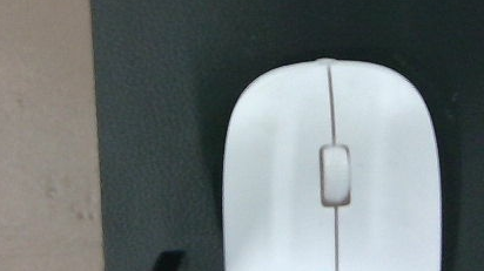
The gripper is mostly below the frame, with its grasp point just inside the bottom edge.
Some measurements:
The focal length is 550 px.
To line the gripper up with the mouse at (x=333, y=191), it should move 0 centimeters to the left and 3 centimeters up.
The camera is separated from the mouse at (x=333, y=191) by 14 centimeters.
